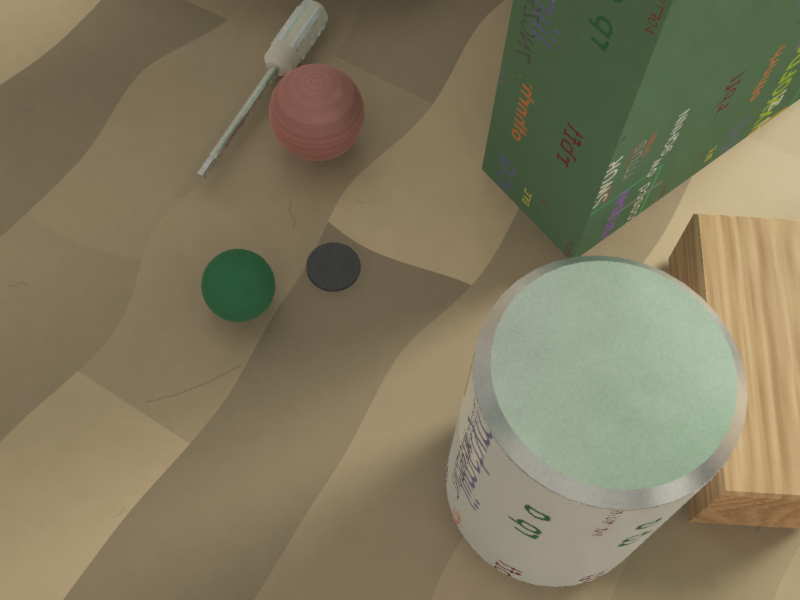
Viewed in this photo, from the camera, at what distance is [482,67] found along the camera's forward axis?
447 millimetres

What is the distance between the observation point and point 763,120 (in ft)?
1.41

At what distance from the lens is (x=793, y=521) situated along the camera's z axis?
34.6cm

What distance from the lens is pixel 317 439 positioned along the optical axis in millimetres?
365

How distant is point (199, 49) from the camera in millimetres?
447

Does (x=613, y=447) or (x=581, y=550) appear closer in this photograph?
(x=613, y=447)

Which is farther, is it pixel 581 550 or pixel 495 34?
pixel 495 34

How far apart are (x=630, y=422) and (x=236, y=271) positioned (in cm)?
16.8

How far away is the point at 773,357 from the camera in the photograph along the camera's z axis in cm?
34.5

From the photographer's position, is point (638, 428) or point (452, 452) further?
point (452, 452)

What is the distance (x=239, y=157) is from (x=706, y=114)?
0.629 feet

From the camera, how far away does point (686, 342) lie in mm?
266

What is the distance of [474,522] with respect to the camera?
12.65 inches

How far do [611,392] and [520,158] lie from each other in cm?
15.3

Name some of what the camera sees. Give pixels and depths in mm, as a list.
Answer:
- screwdriver [277,64]: 430 mm
- ball [317,112]: 389 mm

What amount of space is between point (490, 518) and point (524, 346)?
68 mm

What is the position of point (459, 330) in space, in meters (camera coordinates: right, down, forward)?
(0.023, 0.012, 0.387)

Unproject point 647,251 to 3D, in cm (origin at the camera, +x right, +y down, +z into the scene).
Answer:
(10.3, -2.0, 40.6)
